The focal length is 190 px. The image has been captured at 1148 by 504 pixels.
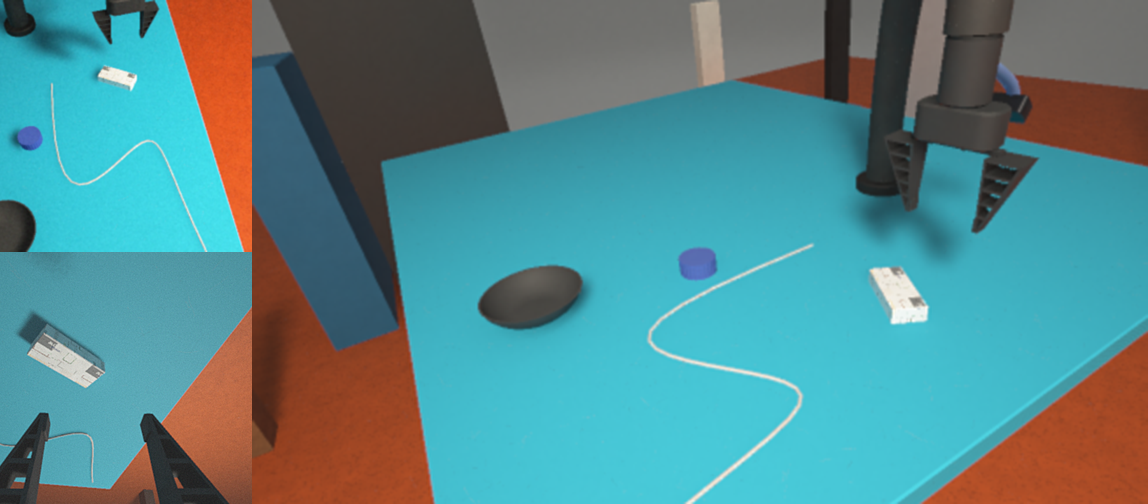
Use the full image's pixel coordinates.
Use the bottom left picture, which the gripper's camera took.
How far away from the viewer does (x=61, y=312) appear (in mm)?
189

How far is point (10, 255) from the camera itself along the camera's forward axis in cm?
14.2

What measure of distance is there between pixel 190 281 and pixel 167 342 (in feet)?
0.239

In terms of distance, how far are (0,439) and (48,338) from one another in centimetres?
31.3

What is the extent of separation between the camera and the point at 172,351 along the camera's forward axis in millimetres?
254

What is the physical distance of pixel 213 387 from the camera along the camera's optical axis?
1.582 m

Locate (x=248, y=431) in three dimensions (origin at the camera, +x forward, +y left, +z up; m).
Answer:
(2.122, -1.117, -0.489)

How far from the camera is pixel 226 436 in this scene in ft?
7.099

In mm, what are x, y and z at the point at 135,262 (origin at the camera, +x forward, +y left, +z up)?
(170, -7, 107)

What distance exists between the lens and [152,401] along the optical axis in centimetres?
32.4

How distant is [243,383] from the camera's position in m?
1.585

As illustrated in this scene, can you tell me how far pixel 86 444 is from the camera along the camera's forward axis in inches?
16.26

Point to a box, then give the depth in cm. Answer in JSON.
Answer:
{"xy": [66, 356], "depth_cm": 20.9}
